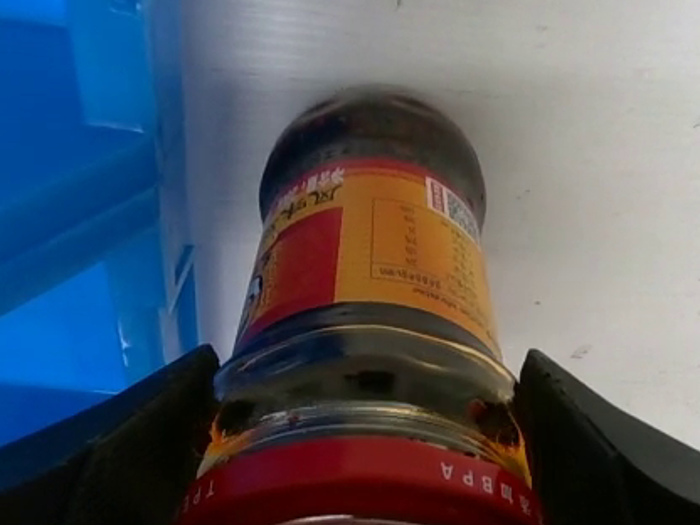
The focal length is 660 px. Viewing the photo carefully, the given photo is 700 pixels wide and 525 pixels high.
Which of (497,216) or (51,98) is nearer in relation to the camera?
(51,98)

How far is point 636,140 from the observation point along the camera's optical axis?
0.205 meters

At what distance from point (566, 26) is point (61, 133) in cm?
13.5

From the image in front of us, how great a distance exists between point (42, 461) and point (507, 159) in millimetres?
165

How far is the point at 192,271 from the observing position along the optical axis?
22.0 centimetres

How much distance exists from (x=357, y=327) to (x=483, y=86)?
0.113 meters

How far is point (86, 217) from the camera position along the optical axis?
0.477ft

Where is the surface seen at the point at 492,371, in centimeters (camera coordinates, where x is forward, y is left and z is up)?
(11.5, -2.5, -1.9)

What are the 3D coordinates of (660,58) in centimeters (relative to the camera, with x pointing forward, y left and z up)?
(18.9, -9.1, 6.0)

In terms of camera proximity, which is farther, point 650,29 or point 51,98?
point 650,29

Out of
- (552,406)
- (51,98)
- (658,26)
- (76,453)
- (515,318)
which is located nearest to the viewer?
(76,453)

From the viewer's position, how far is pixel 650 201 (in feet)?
0.716

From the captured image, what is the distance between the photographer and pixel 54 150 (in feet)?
0.467

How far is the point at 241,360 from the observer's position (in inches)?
4.54

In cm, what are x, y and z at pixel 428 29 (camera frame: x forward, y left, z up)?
(18.7, -2.2, 6.6)

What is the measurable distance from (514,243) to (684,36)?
0.084 metres

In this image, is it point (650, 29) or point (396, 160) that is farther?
point (650, 29)

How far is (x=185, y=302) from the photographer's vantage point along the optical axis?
0.222m

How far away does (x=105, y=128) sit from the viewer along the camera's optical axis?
0.488 ft

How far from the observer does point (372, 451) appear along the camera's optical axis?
88 millimetres

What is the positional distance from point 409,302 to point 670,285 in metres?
0.162

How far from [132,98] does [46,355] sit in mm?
158

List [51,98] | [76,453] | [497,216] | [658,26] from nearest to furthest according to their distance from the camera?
[76,453] < [51,98] < [658,26] < [497,216]
